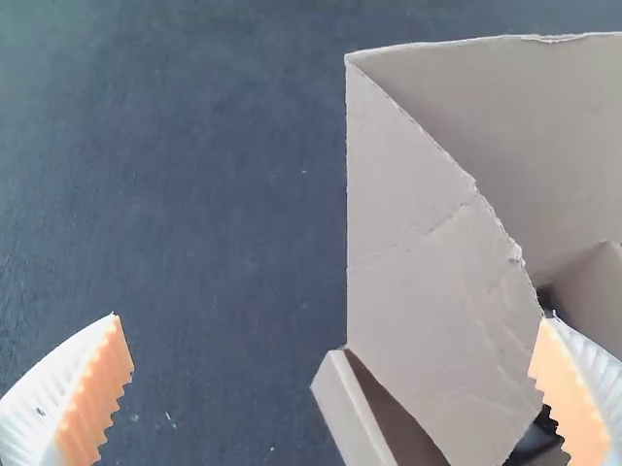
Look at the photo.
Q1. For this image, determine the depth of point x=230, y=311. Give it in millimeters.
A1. 307 millimeters.

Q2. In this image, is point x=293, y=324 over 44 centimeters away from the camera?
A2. Nope.

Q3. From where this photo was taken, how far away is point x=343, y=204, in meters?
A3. 0.350 meters.

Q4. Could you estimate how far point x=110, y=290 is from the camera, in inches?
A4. 11.8 inches.

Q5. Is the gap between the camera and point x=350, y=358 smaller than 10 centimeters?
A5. Nope.

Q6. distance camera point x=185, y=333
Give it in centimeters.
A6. 29.6 centimeters.

